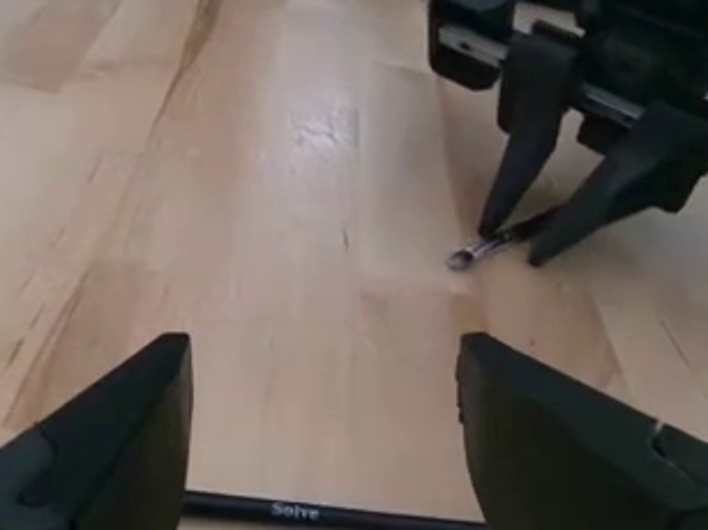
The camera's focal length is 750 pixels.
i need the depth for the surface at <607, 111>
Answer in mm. approx. 318 mm
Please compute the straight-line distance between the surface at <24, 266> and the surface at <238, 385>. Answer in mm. approx. 84 mm
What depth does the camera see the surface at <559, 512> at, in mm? approx. 81 mm
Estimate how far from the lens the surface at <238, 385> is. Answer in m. approx. 0.223 m
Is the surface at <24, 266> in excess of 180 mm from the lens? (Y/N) Y
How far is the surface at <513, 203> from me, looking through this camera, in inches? approx. 12.5 in
